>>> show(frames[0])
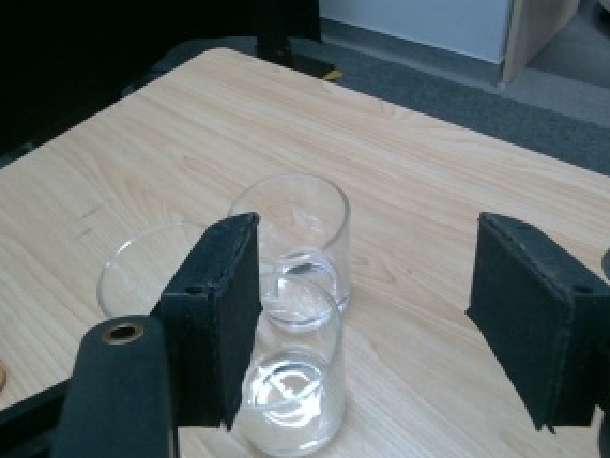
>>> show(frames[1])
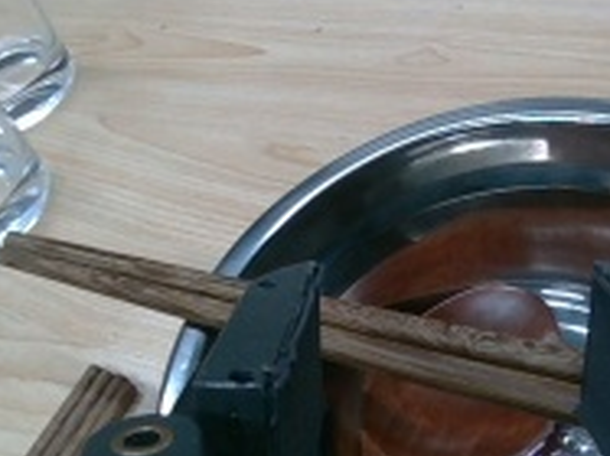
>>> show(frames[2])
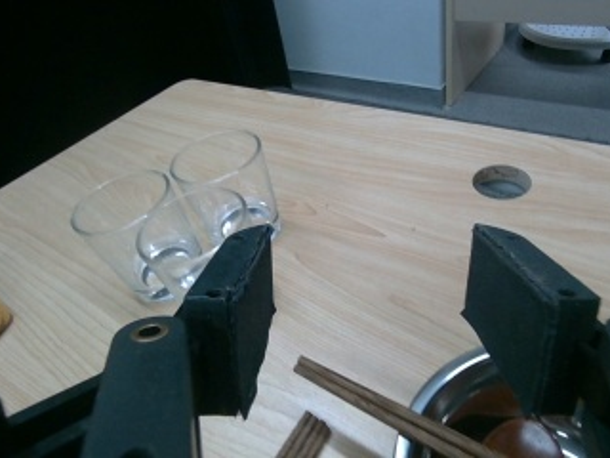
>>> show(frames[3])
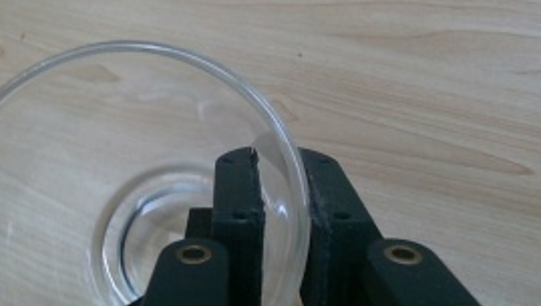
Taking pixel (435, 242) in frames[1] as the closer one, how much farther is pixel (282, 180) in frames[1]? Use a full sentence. Subtracting the depth of pixel (435, 242) in frames[1] from that of pixel (282, 180) in frames[1] gives 7.8 cm.
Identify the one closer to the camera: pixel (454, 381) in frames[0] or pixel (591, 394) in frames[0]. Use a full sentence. Of pixel (454, 381) in frames[0] and pixel (591, 394) in frames[0], the lower depth value goes to pixel (591, 394) in frames[0].
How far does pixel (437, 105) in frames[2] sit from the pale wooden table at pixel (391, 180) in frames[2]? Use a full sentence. The straight-line distance between the pale wooden table at pixel (391, 180) in frames[2] and pixel (437, 105) in frames[2] is 133.2 cm.
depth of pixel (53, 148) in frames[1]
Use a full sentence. Pixel (53, 148) in frames[1] sits 31.4 cm from the camera.
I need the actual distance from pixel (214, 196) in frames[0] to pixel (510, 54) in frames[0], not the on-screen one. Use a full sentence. From pixel (214, 196) in frames[0] to pixel (510, 54) in frames[0] it is 133.1 cm.
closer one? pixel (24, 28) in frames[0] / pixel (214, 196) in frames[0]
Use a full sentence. Of pixel (24, 28) in frames[0] and pixel (214, 196) in frames[0], the camera is closer to pixel (214, 196) in frames[0].
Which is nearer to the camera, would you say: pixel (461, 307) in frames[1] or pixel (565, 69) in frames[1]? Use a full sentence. Comparing pixel (461, 307) in frames[1] with pixel (565, 69) in frames[1], the nearer to the camera is pixel (461, 307) in frames[1].
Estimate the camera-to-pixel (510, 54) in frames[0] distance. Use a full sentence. The camera is separated from pixel (510, 54) in frames[0] by 141.1 cm.
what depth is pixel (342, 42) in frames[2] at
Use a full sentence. Pixel (342, 42) in frames[2] appears at a camera distance of 166.5 cm.
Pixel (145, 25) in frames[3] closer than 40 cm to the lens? yep
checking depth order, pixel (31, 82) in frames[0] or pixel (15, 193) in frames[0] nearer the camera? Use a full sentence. Looking at pixel (31, 82) in frames[0] and pixel (15, 193) in frames[0], what sits nearer the lens is pixel (15, 193) in frames[0].
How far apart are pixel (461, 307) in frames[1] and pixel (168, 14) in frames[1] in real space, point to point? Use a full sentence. distance from pixel (461, 307) in frames[1] to pixel (168, 14) in frames[1] is roughly 24.9 cm
